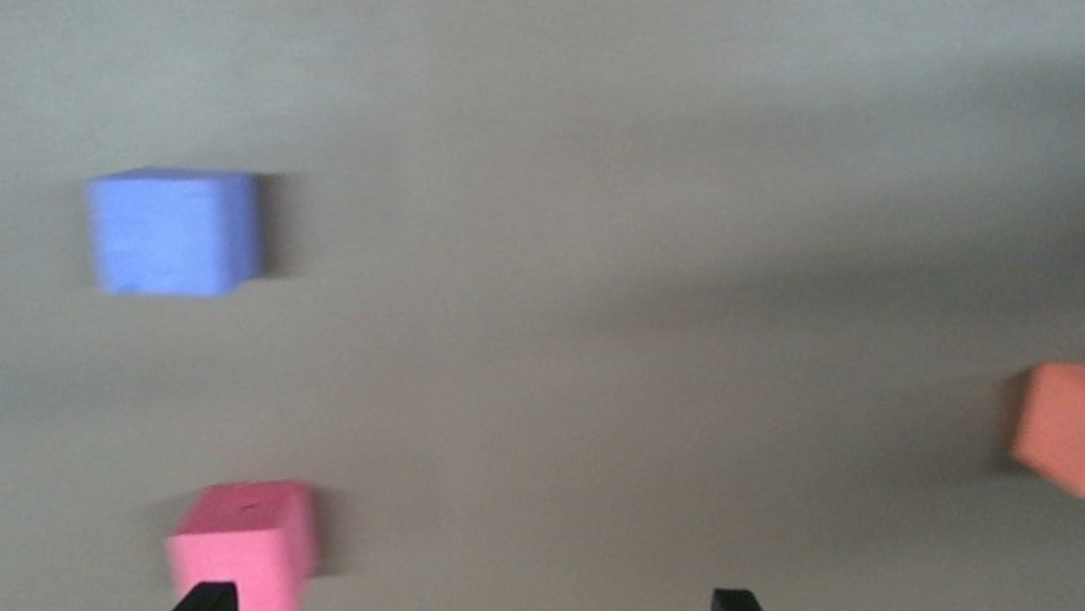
object width the purple-blue block near <174, 230> - 8.5 cm
